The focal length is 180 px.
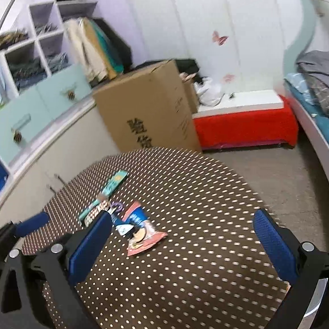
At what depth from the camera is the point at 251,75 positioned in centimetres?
117.7

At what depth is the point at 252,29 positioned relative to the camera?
912 millimetres

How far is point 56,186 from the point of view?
0.745 m

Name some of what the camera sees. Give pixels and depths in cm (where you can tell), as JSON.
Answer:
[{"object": "teal wrapper", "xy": [113, 185], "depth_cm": 35.3}, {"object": "bin", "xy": [315, 299]}]

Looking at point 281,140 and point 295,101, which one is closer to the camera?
point 295,101

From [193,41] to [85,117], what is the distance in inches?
39.81

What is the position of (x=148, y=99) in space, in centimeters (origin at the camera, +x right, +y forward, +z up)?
(-9.0, 85.4, 33.1)

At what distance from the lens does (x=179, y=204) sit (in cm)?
27.2

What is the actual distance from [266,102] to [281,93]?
349 mm

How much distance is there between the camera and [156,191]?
31.4 centimetres

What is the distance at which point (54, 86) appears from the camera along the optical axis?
79.1 centimetres

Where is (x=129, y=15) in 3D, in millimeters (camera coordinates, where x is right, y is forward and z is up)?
(-334, 1046, 1222)

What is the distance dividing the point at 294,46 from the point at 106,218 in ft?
5.183

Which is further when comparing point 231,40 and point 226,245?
point 231,40

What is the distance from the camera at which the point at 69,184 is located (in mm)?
452

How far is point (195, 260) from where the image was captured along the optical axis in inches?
7.62

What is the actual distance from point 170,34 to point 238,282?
5.087 ft

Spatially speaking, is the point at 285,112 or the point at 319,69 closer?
the point at 319,69
